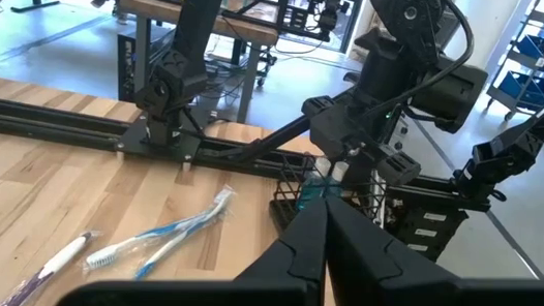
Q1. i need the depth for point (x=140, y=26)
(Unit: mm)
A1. 1712

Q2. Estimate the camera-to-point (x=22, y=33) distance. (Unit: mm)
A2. 3222

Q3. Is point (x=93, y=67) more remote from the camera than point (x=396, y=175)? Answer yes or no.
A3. yes

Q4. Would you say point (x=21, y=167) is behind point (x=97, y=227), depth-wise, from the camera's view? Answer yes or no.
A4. yes

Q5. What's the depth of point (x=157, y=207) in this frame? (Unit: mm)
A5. 490

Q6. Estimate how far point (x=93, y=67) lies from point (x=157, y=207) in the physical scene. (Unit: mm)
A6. 2852

